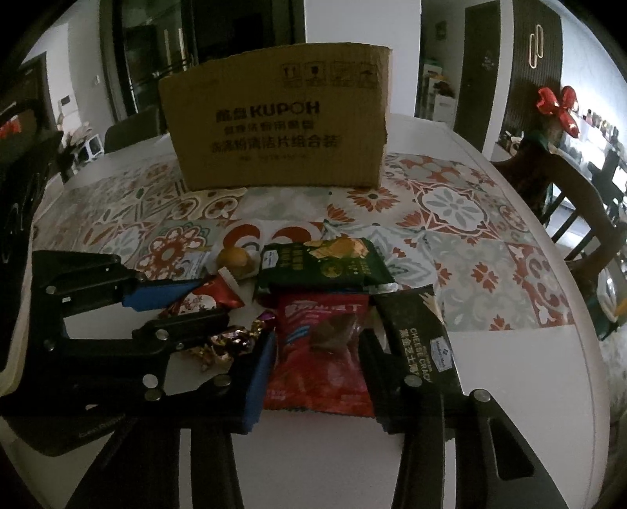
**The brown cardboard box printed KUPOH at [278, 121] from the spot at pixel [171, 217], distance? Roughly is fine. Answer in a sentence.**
The segment joining the brown cardboard box printed KUPOH at [278, 121] and the spot at pixel [171, 217] has a length of 6 in.

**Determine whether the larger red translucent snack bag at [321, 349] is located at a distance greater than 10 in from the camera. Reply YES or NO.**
NO.

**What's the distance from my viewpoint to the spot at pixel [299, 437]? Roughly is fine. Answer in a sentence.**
From the viewpoint of this photo, the spot at pixel [299, 437] is 4 in away.

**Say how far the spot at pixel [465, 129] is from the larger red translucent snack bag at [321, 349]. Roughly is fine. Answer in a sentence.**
The Euclidean distance from the spot at pixel [465, 129] to the larger red translucent snack bag at [321, 349] measures 130 in.

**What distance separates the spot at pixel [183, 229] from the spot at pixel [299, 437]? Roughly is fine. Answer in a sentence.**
Taking depth into account, the spot at pixel [183, 229] and the spot at pixel [299, 437] are 8 in apart.

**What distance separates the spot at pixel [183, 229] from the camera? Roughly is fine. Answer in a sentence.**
Measured from the camera, the spot at pixel [183, 229] is 8 in away.

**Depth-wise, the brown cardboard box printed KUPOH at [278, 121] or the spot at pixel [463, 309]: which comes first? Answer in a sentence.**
Of the brown cardboard box printed KUPOH at [278, 121] and the spot at pixel [463, 309], the one in front from the camera's view is the spot at pixel [463, 309].

